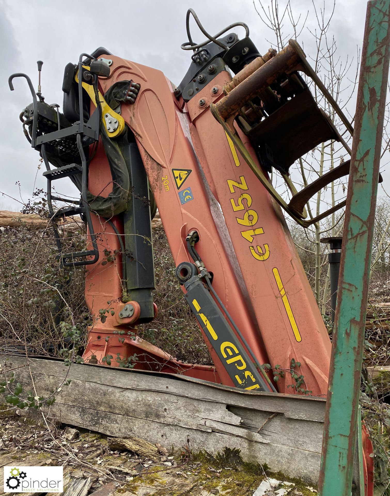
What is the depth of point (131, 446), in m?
2.273
